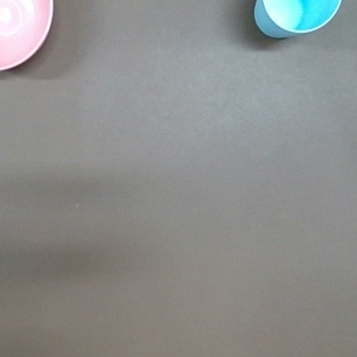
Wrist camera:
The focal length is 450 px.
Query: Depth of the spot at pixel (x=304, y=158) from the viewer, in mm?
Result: around 543 mm
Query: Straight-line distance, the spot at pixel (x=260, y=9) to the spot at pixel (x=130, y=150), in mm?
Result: around 204 mm
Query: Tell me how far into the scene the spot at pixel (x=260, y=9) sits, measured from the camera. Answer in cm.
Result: around 48.1 cm
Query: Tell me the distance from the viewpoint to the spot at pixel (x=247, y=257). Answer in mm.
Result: around 554 mm
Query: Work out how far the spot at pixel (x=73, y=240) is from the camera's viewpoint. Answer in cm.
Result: around 54.0 cm
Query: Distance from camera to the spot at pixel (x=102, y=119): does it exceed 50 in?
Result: no
